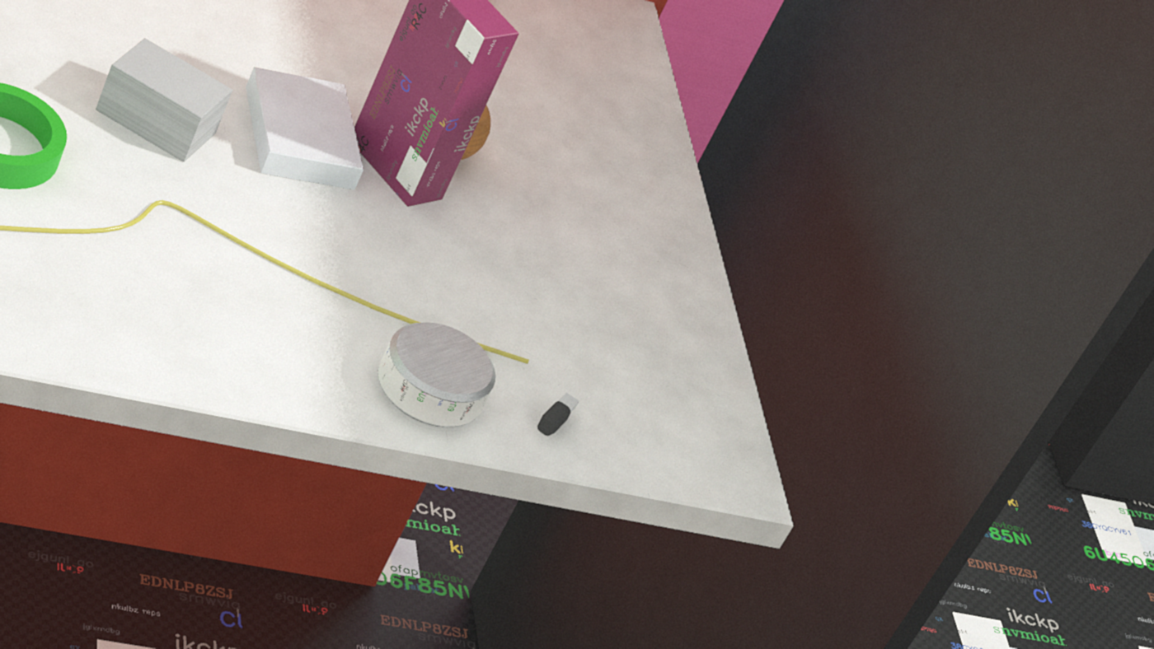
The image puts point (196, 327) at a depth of 2.07 m.
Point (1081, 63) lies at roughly 2.16 m from the camera.
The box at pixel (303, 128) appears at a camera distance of 2.26 m.
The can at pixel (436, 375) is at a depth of 2.08 m.
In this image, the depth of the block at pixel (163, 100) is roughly 2.19 m.
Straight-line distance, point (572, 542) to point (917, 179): 0.74 m.
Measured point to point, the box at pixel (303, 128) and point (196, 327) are 0.26 m apart.
